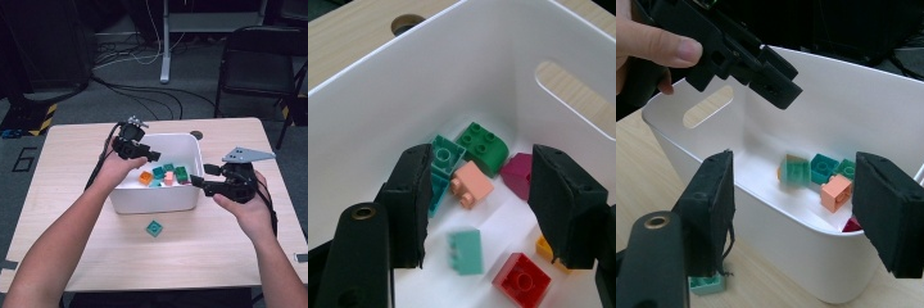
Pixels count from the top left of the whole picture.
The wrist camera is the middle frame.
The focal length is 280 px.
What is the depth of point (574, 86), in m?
0.339
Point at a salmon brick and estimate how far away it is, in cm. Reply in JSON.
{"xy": [472, 185], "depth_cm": 23.3}
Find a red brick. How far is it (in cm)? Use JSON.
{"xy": [520, 280], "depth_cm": 22.1}
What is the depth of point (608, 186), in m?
0.231
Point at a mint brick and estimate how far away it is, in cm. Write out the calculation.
Pixel: (466, 252)
Edges: (463, 228), (466, 275)
Size in pixels = sqrt((466 - 463)**2 + (275 - 228)**2) = 47 px
Physical size ~ 3.7 cm
Distance from the camera = focal length * physical size / size in pixels = 280 * 3.7 / 47 = 22.0 cm
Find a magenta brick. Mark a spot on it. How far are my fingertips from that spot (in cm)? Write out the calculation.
Where the fingertips would meet: at (481, 172), depth ~ 11.4 cm
Magenta brick: at (519, 175), depth ~ 24.6 cm
Forward = object depth - fingertip depth = 24.6 - 11.4 = 13.2 cm
Right of the fingertips ~ 4.4 cm
Down from the fingertips ~ 1.1 cm
Distance = sqrt(forward**2 + right**2 + down**2) = sqrt(13.2**2 + 4.4**2 + 1.1**2) = 14.0 cm
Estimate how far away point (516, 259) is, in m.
0.220
